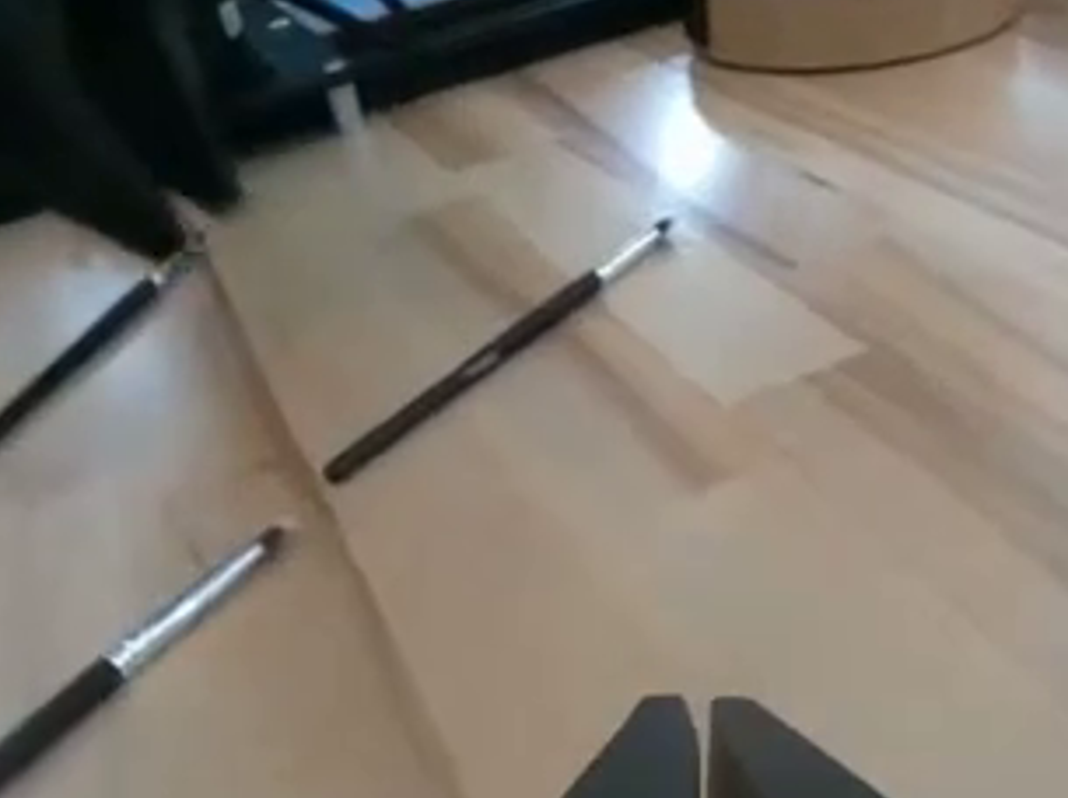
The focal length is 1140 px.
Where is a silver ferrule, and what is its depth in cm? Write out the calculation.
Location: (176, 617)
Edges: (114, 668), (284, 532)
Size in pixels = sqrt((284 - 114)^2 + (668 - 532)^2) = 218 px
Physical size: about 4.6 cm
Depth = focal length * physical size / size in pixels = 1140 * 4.6 / 218 = 24.1 cm
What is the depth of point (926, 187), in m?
0.345
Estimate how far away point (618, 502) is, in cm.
24.6
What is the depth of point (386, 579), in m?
0.238
